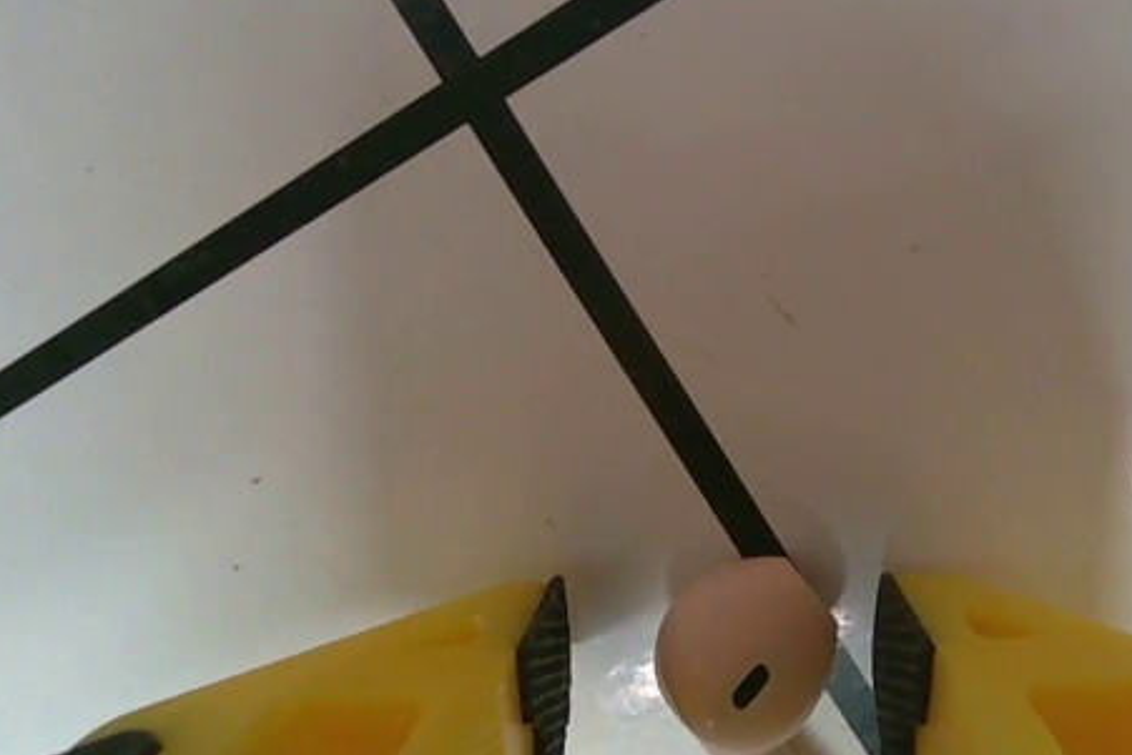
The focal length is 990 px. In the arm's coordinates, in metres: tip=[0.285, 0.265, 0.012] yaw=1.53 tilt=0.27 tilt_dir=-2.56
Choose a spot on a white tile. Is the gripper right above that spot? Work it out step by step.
White tile: pixel (151, 28)
Spot straight below the gripper: (721, 629)
Error right in the image ≈ -0.050 m
Error up in the image ≈ 0.056 m
Image right, in the arm's axes = (cos(yaw), sin(yaw)) = (cos(1.53), sin(1.53)) = (0.041, 0.999)
Image up, in the arm's axes = (-sin(yaw), cos(yaw)) = (-0.999, 0.041)
Move = error right · image right + error up · image up = -0.050 · (0.041, 0.999) + 0.056 · (-0.999, 0.041) = (-0.058, -0.048) m
New position = tip + move = (0.285, 0.265) + (-0.058, -0.048) = (0.227, 0.217) m
Distance to move = √((-0.058)² + (-0.048)²) = 0.075 m
Lined up (within 0.02 m)? 0.075 ≥ 0.02, so no
